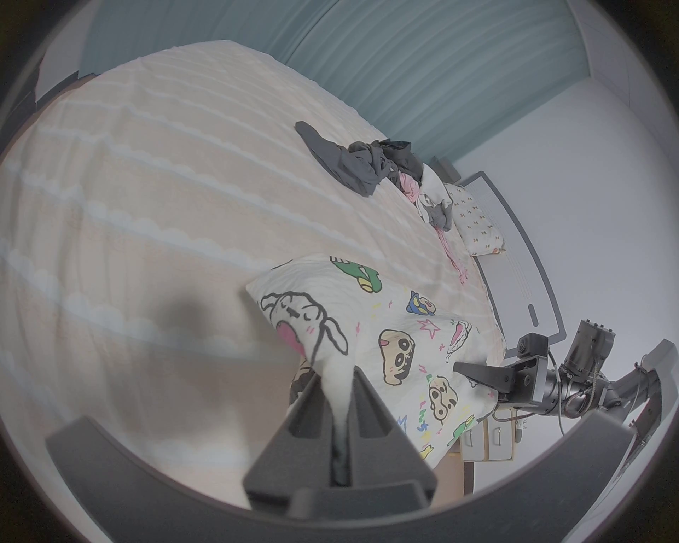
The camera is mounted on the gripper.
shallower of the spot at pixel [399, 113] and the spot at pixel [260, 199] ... spot at pixel [260, 199]
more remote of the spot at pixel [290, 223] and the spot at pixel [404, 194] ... spot at pixel [404, 194]
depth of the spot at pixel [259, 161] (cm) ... 21.6
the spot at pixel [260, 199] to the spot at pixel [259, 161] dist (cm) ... 7.4
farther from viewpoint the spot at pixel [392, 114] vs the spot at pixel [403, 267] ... spot at pixel [392, 114]
